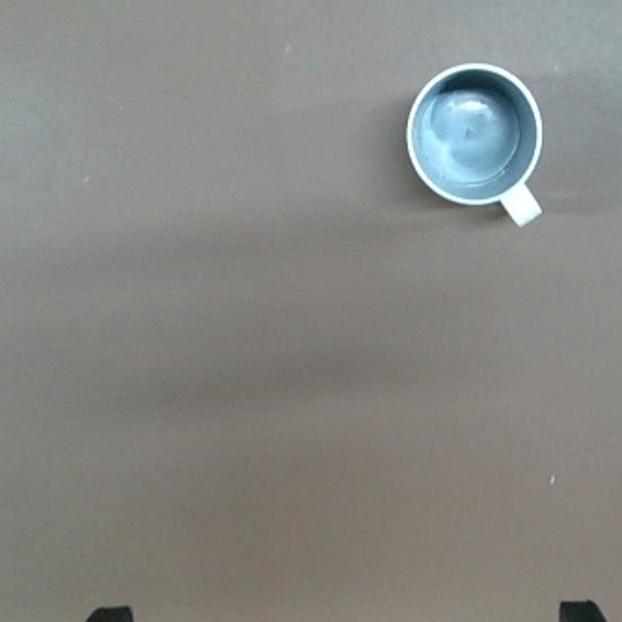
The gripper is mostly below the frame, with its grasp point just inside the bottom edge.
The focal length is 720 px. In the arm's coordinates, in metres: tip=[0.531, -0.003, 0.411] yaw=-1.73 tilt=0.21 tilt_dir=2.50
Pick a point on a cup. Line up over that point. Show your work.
Cup: pixel (477, 135)
Spot straight below the gripper: (429, 272)
Offset right in the picture ≈ 0.036 m
Offset up in the picture ≈ 0.103 m
Picture right, in the arm's axes = (cos(yaw), sin(yaw)) = (cos(-1.73), sin(-1.73)) = (-0.159, -0.987)
Picture up, in the arm's axes = (-sin(yaw), cos(yaw)) = (0.987, -0.159)
Move = offset right * picture right + offset up * picture up = 0.036 * (-0.159, -0.987) + 0.103 * (0.987, -0.159) = (0.096, -0.052) m
Goal = tip + move = (0.531, -0.003) + (0.096, -0.052) = (0.627, -0.055) m
Length of the move = sqrt(0.096^2 + (-0.052)^2) = 0.109 m
Already lined up (within 0.02 m)? 0.109 >= 0.02, so no
